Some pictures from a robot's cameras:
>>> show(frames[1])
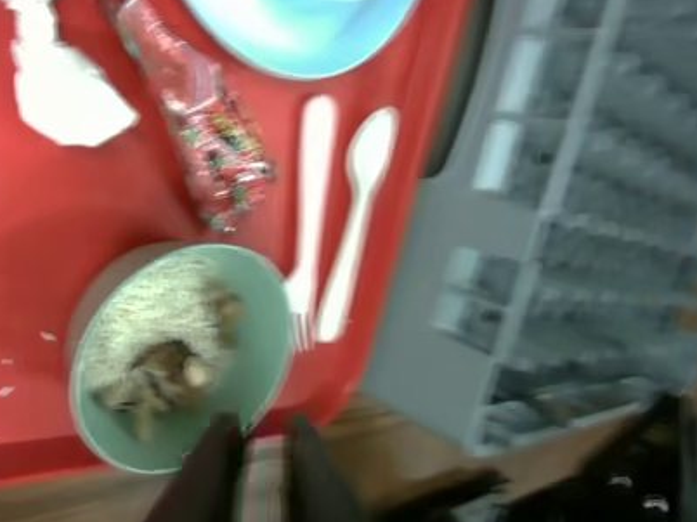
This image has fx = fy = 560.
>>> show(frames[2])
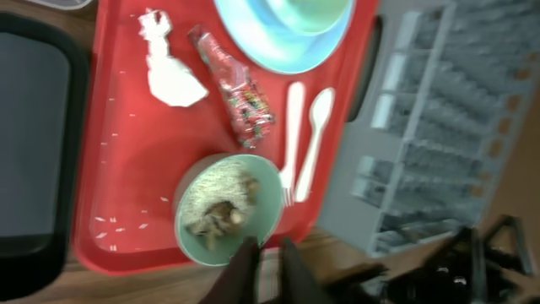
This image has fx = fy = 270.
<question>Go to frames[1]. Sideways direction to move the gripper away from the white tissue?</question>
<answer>Right.</answer>
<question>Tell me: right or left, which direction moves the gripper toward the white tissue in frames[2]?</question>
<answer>Left.</answer>
